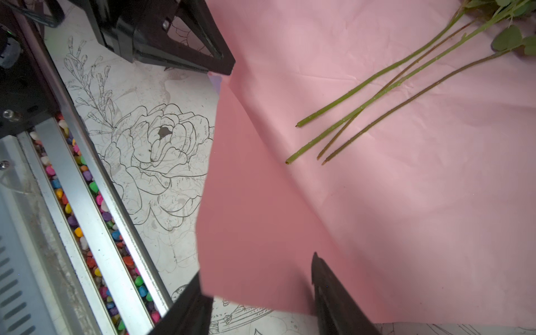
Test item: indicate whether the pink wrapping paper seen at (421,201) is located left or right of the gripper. Right
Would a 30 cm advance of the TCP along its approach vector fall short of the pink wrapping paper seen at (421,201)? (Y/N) N
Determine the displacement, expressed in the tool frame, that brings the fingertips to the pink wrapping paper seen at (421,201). 19.3 cm right; 5.3 cm down; 11.9 cm forward
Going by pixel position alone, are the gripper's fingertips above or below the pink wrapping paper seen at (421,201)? Below
